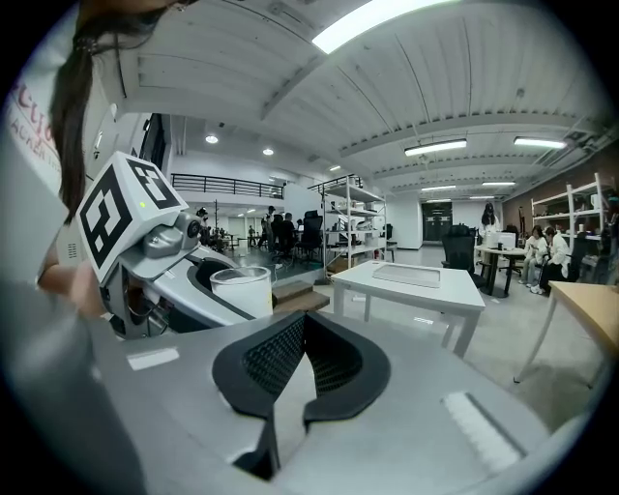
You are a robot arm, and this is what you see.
Depth of the point at <250, 182> from the viewer? -> 22 ft.
Checking: how far is the point at <439, 266> from my camera right now? -> 10 ft.
Distance of the point at <224, 220> relative to the point at <191, 203>? -> 6 ft.
between the point at <224, 220> and the point at <362, 297> which is further from camera -> The point at <224, 220>.
In three-dimensional space, how far apart are the point at <319, 108> and the point at <362, 297>? -> 9 ft.
